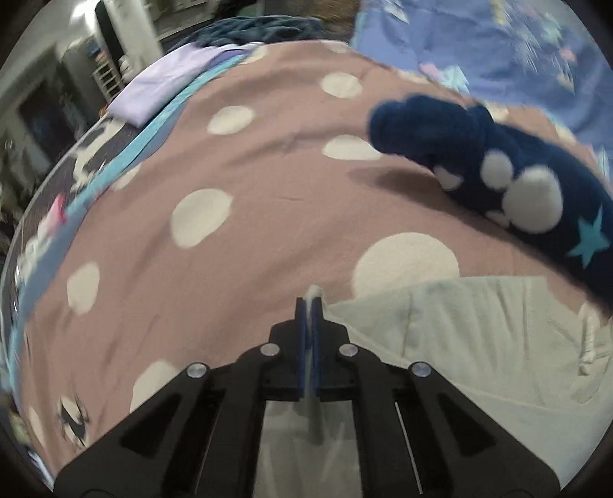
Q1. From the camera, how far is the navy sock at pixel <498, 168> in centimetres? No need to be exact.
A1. That's 12 cm.

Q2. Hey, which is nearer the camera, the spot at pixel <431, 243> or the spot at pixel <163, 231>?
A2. The spot at pixel <431, 243> is closer to the camera.

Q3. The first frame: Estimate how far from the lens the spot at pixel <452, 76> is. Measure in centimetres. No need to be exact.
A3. Estimated at 44 cm.

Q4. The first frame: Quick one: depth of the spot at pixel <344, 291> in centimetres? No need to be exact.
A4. About 14 cm.

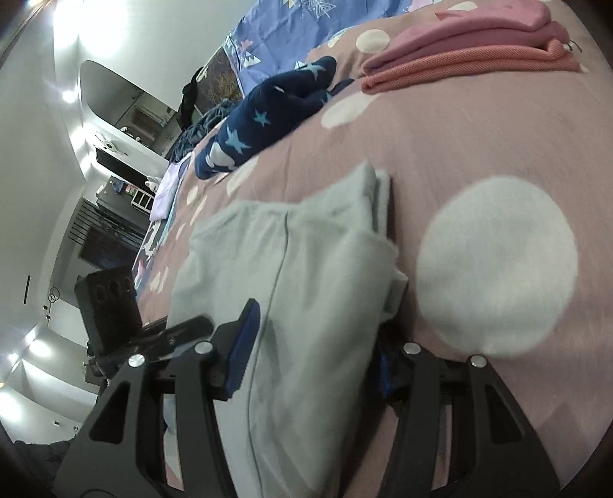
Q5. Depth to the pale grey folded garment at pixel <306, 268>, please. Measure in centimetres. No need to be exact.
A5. About 12 cm.

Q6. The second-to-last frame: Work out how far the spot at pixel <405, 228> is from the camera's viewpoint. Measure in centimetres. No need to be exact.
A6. Approximately 16 cm.

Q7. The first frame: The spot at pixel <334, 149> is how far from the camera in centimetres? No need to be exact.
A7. Roughly 25 cm from the viewpoint.

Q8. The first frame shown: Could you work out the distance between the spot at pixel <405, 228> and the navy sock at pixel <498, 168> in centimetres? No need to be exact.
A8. The distance is about 9 cm.

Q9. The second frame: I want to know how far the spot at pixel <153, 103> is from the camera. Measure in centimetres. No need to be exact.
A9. Somewhere near 283 cm.

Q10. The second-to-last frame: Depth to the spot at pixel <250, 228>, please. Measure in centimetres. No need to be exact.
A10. Roughly 19 cm.

